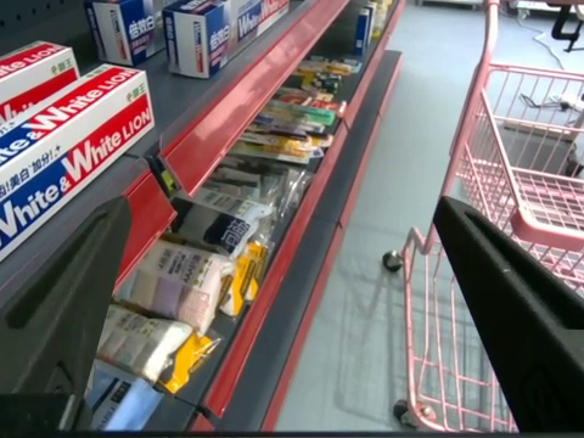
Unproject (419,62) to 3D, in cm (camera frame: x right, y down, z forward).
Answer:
(81.3, -100.4, 267.7)

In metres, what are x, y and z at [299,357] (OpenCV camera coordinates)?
(0.022, 0.396, 1.151)

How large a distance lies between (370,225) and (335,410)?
71.8cm

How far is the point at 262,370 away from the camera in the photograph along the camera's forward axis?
3.282 ft

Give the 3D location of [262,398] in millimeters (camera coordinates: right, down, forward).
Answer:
(-71, 431, 954)

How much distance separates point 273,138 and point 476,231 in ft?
3.046

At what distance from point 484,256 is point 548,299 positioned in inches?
0.68

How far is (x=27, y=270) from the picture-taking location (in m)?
0.196

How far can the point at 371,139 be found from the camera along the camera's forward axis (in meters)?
1.716

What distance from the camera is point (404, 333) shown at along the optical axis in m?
1.252

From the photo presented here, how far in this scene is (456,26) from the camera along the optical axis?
3.248 metres

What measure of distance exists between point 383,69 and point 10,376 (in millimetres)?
2267

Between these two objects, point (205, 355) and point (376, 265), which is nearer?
point (205, 355)

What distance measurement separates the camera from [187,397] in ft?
1.863

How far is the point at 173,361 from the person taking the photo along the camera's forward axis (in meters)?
0.585

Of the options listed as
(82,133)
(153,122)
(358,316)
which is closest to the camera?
(82,133)

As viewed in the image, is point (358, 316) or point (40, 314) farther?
point (358, 316)

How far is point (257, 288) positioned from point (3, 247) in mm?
529

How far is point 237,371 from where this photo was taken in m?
0.637

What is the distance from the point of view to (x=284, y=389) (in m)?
1.002

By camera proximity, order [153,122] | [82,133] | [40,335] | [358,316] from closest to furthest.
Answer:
[40,335] → [82,133] → [153,122] → [358,316]

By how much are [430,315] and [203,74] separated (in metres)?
1.133

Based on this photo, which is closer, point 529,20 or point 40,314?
point 40,314
